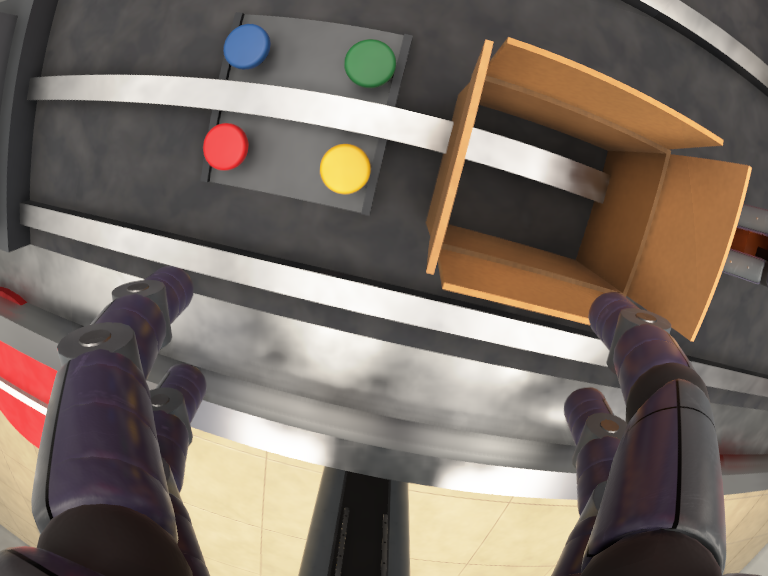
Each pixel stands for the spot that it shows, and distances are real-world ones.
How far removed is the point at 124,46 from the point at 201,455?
6.119 ft

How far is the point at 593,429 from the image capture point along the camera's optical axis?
12.6cm

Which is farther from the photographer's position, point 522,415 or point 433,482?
point 522,415

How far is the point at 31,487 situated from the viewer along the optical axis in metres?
2.10

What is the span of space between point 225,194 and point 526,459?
469 mm

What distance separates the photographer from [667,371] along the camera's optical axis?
7.7 centimetres

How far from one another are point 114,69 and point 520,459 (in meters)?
0.68

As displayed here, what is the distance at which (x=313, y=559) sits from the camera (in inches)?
26.68

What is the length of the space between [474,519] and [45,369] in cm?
194.2

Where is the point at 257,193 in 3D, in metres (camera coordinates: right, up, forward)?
(-0.128, 0.096, 0.383)

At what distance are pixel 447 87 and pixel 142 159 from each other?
33.5cm

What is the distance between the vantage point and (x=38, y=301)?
0.46m

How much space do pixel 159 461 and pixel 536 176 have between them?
36.6 centimetres

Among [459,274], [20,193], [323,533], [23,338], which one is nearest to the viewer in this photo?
[459,274]

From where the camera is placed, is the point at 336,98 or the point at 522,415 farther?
the point at 522,415

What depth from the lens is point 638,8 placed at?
0.953ft

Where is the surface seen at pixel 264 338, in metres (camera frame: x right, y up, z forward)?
(-0.141, -0.059, 0.452)

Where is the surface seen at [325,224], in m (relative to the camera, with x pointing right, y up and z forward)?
(-0.058, 0.063, 0.390)

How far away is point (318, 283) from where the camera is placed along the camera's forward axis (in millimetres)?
390

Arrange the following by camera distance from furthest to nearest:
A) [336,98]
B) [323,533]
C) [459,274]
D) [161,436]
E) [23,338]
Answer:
[323,533]
[23,338]
[336,98]
[459,274]
[161,436]

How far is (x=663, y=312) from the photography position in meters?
0.24

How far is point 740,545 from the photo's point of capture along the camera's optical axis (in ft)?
6.64

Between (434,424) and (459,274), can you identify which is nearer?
(459,274)
